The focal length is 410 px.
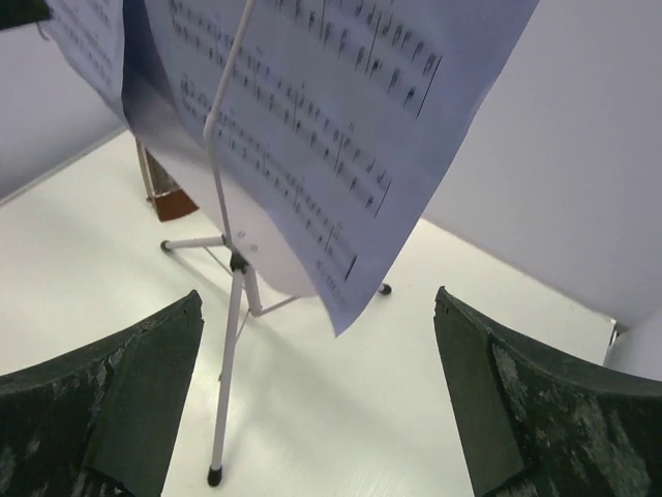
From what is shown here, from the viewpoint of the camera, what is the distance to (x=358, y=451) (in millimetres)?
599

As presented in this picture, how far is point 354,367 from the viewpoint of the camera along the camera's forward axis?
0.674 m

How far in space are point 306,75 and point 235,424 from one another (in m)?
0.561

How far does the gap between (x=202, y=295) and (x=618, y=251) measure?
71.7 cm

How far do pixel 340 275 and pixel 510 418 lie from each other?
13.6cm

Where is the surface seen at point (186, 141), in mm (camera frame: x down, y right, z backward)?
(-80, -107, -295)

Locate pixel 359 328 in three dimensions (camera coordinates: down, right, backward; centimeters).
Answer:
(13.7, 4.5, -71.5)

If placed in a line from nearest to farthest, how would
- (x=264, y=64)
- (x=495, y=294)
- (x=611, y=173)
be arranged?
(x=264, y=64)
(x=611, y=173)
(x=495, y=294)

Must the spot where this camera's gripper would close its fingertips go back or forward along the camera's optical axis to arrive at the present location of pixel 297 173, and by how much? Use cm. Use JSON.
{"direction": "forward", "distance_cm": 7.4}

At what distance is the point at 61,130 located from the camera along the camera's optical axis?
88.4cm

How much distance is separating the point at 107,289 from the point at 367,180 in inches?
27.16

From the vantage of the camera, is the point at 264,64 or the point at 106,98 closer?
the point at 264,64

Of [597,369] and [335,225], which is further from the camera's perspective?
[335,225]

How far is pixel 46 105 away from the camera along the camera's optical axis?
832mm

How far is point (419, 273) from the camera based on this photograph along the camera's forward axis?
0.792 metres

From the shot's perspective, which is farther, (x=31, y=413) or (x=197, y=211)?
(x=197, y=211)

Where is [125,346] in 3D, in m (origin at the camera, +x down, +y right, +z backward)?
(0.023, -0.050, -0.096)

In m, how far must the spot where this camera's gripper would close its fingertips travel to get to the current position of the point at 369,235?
0.052

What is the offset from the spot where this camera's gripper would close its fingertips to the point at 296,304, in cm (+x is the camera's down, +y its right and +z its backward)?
(7.8, -6.1, -58.3)

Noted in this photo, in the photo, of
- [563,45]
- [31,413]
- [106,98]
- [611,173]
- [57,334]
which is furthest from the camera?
[57,334]

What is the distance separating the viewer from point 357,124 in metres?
0.169

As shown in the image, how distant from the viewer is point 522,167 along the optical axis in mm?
673

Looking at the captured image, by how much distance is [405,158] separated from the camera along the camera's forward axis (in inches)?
6.04

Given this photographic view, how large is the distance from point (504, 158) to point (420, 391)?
1.350 ft

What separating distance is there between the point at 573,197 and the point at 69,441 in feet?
2.421

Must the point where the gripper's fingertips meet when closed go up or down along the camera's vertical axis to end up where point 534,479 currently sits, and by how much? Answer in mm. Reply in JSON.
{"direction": "down", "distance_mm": 25}

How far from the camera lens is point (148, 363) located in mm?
106
